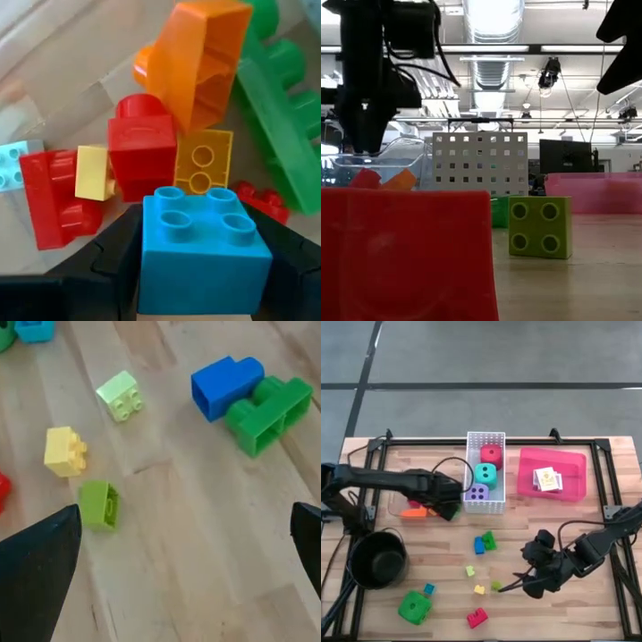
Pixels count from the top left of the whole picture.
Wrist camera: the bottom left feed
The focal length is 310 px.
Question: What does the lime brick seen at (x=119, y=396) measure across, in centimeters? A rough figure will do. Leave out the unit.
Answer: 3

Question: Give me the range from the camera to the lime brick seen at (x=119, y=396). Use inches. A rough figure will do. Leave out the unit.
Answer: 10

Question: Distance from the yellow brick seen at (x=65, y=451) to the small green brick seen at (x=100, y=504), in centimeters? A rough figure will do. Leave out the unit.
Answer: 6

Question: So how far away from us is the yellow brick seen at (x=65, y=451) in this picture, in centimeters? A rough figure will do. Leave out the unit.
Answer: 24

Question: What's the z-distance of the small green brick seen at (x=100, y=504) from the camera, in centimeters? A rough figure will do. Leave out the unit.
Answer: 22

